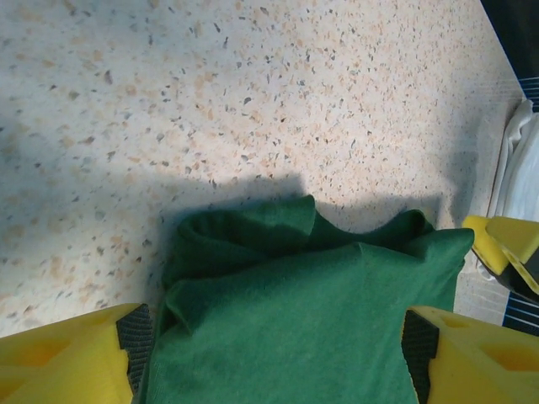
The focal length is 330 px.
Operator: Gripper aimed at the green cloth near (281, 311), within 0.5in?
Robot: Nope.
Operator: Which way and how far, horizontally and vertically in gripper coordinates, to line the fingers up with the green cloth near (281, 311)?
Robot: Right by 0.1in, down by 1.3in.
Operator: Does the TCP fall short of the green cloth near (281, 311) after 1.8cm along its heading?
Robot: Yep.
